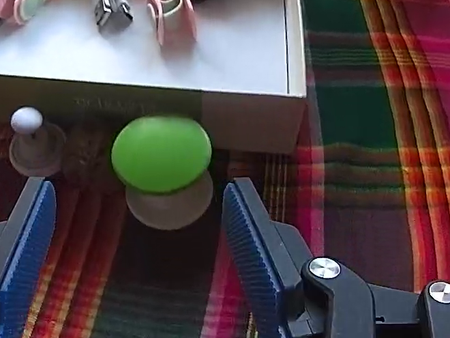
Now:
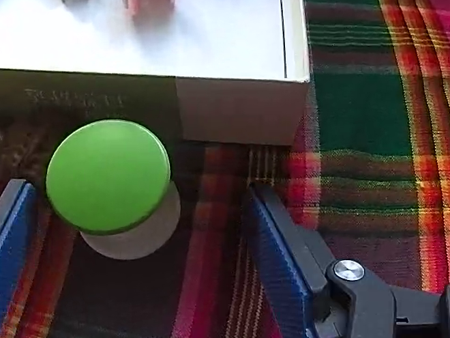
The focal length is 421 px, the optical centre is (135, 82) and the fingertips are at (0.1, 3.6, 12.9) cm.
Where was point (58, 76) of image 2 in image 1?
[102, 87]
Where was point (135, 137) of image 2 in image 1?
[178, 125]
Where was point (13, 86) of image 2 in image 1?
[64, 95]
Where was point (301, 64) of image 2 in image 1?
[301, 82]
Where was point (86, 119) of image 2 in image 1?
[131, 118]
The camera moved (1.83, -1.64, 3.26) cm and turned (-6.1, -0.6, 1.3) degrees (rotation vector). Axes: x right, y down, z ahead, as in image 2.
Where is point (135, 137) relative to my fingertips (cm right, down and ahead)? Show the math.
Same point in image 1: (178, 125)
Lens distortion: small
With the camera's turn undone = (178, 125) rotated by (6.1, 0.6, -1.3) degrees = (183, 79)
Parallax in y = 79 - 137 = -58 px
Pixels from centre = 79 - 82 = -3 px
Depth = (focal length * move down - pixels from centre * move ahead) / parallax = (421 * (-1.64) - (-3) * 3.26) / (-58) = (-690.44 - (-9.78)) / (-58) = -680.66 / (-58) = 11.7 cm
Right of the camera = (x - centre x) * depth / focal length = (135 - 135) * 11.7 / 421 = 0.0 cm
Down from the camera = (y - centre y) * depth / focal length = (137 - 82) * 11.7 / 421 = 1.5 cm
From the fingertips = (right, down, depth) - fingertips = (0.0, 1.5, 11.7) - (0.1, 3.6, 12.9) = (-0.1, -2.1, -1.2) cm
Would the fingertips close on that exact spot? no
